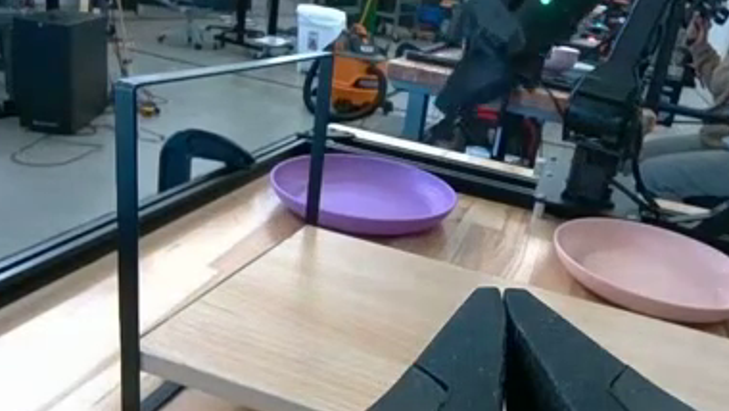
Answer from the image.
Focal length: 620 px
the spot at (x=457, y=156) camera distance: 84.2 centimeters
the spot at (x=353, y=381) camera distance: 32.8 centimeters
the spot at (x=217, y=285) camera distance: 40.5 centimeters
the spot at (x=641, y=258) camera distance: 63.0 centimeters
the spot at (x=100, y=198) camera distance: 272.2 centimeters
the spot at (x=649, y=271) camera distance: 60.4 centimeters
